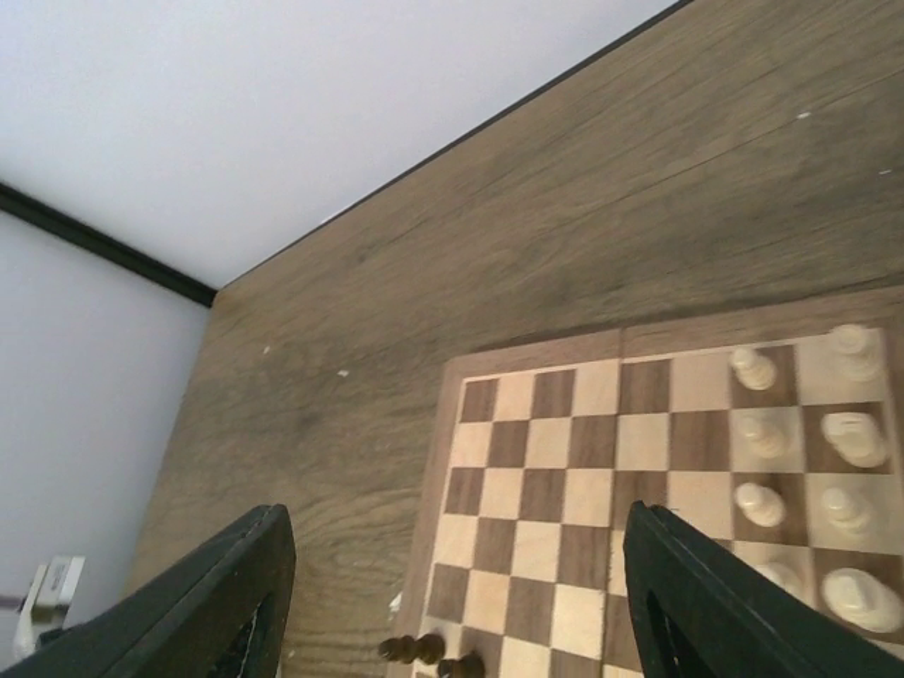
| lateral correction for the board at (565, 468) | right |
| the board at (565, 468) z-depth (centimetres) | 31.6 |
